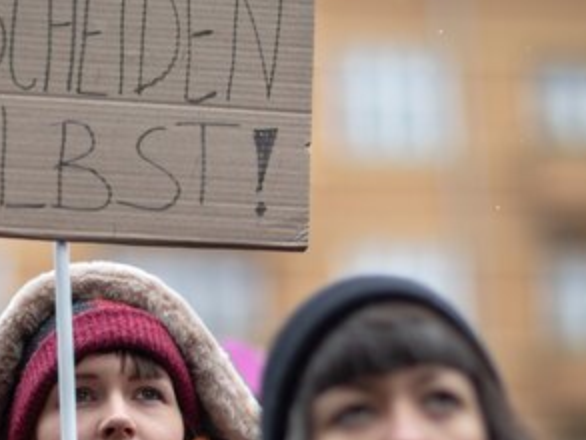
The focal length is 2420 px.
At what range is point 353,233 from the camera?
2524cm

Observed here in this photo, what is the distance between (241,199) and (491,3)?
73.6 ft

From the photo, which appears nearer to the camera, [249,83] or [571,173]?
[249,83]

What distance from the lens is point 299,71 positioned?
392 centimetres

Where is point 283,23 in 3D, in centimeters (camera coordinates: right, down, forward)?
(-2, -32, 392)

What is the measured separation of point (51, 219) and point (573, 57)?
22881 millimetres

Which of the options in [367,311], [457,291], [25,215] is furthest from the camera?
[457,291]

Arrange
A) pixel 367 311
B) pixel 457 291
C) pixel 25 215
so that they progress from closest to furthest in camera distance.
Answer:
pixel 367 311
pixel 25 215
pixel 457 291

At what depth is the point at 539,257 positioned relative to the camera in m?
25.9

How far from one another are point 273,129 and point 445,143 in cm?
2212

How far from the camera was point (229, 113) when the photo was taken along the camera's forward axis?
3.87 m

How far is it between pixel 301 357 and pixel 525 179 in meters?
22.6

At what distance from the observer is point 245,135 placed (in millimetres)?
3865

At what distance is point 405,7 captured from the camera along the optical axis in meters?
25.6

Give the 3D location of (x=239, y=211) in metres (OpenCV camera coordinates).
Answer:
(-0.09, -0.01, 3.83)

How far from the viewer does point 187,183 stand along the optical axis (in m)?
3.83

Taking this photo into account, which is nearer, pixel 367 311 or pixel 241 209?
pixel 367 311

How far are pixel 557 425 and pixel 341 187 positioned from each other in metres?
3.30

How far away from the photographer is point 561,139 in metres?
26.2

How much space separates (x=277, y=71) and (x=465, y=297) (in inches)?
799

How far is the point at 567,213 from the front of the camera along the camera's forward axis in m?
25.7

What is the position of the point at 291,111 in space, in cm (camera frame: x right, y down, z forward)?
(0, -18, 390)

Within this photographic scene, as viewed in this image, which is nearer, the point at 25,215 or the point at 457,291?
the point at 25,215
